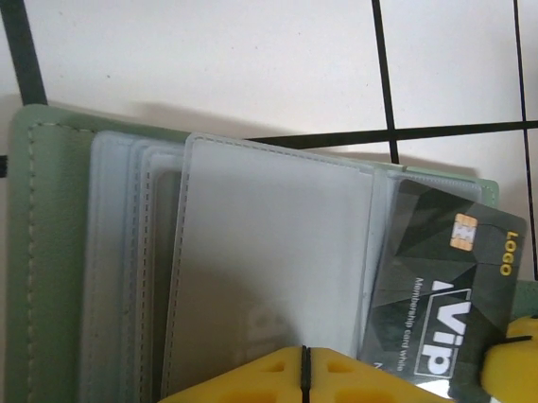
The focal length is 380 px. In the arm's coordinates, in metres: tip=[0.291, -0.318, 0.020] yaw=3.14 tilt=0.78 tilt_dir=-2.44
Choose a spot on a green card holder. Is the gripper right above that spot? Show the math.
Green card holder: at (52, 284)
Spot straight below the gripper: (280, 353)
Offset right in the image ≈ -0.053 m
Offset up in the image ≈ 0.024 m
Image right, in the arm's axes = (cos(yaw), sin(yaw)) = (cos(3.14), sin(3.14)) = (-1.000, 0.002)
Image up, in the arm's axes = (-sin(yaw), cos(yaw)) = (-0.002, -1.000)
Move = offset right · image right + offset up · image up = -0.053 · (-1.000, 0.002) + 0.024 · (-0.002, -1.000) = (0.053, -0.024) m
Goal = tip + move = (0.291, -0.318) + (0.053, -0.024) = (0.344, -0.342) m
Distance to move = √(0.053² + (-0.024)²) = 0.058 m
Lined up (within 0.02 m)? 0.058 ≥ 0.02, so no
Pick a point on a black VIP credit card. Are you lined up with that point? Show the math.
Black VIP credit card: at (445, 294)
Spot straight below the gripper: (280, 353)
Offset right in the image ≈ 0.049 m
Offset up in the image ≈ 0.013 m
Image right, in the arm's axes = (cos(yaw), sin(yaw)) = (cos(3.14), sin(3.14)) = (-1.000, 0.002)
Image up, in the arm's axes = (-sin(yaw), cos(yaw)) = (-0.002, -1.000)
Move = offset right · image right + offset up · image up = 0.049 · (-1.000, 0.002) + 0.013 · (-0.002, -1.000) = (-0.049, -0.013) m
Goal = tip + move = (0.291, -0.318) + (-0.049, -0.013) = (0.242, -0.331) m
Distance to move = √((-0.049)² + (-0.013)²) = 0.051 m
Lined up (within 0.02 m)? 0.051 ≥ 0.02, so no
